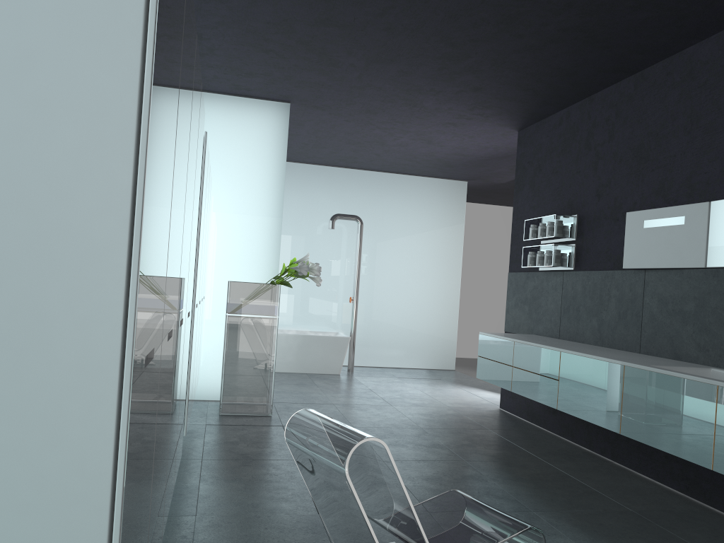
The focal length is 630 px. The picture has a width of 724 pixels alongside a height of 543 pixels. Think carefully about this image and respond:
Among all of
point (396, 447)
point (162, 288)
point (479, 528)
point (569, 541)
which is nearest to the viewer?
point (162, 288)

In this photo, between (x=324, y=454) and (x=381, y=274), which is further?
(x=381, y=274)

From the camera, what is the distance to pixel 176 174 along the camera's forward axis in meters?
2.15

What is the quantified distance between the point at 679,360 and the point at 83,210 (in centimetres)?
517

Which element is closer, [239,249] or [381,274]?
[239,249]

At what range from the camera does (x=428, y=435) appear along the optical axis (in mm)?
6634

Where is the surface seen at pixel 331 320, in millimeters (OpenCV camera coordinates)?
(-571, 674, 11920)

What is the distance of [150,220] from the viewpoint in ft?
4.91

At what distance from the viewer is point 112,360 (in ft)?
4.44

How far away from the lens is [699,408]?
13.3 ft

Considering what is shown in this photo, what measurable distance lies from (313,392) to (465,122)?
13.9 feet

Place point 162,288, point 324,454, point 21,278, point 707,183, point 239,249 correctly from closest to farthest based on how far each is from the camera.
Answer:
1. point 21,278
2. point 162,288
3. point 324,454
4. point 707,183
5. point 239,249

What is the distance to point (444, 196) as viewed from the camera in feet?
40.6

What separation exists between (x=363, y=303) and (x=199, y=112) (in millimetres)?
8808

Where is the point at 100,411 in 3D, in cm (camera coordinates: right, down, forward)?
(-56, 27, 135)

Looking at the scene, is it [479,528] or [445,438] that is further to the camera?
[445,438]

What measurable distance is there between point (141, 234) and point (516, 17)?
4580mm

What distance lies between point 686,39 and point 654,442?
336cm

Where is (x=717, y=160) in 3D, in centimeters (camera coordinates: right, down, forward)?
(285, -100, 502)

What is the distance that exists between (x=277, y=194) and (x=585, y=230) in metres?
3.69

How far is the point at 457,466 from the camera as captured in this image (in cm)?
552

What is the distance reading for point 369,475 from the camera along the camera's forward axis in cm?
309

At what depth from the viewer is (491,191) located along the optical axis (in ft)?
44.7
